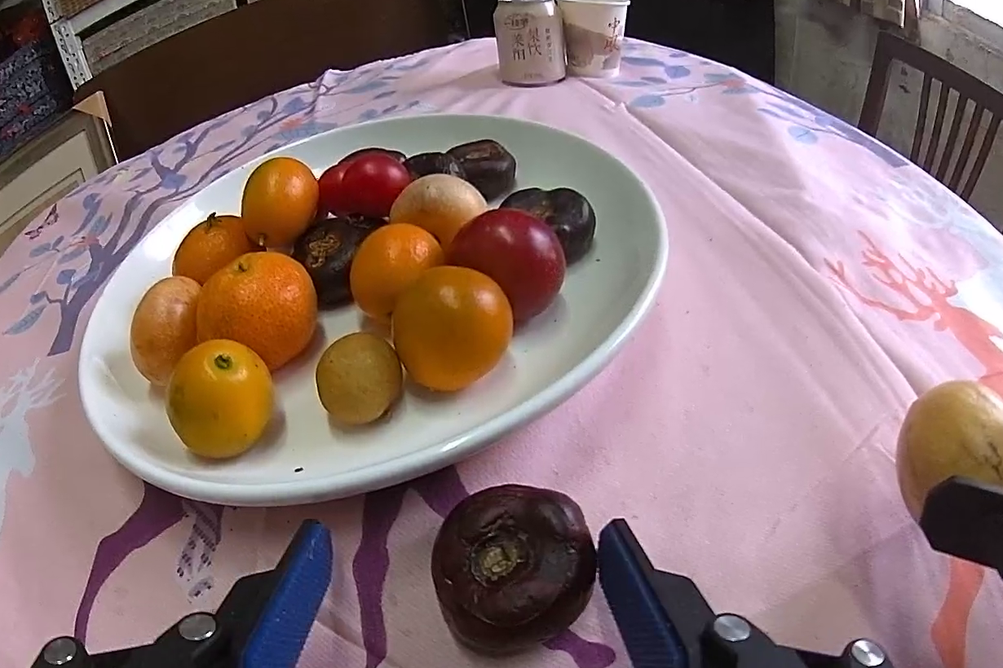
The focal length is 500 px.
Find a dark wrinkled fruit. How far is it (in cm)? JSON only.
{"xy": [512, 549], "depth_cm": 11.5}
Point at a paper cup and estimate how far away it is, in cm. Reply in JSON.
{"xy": [594, 19], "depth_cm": 35.2}
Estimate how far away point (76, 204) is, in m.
0.417
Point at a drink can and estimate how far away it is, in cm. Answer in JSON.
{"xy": [531, 37], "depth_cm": 36.4}
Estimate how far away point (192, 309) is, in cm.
16.5
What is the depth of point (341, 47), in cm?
90.9
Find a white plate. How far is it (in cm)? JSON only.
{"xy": [304, 460], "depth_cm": 15.2}
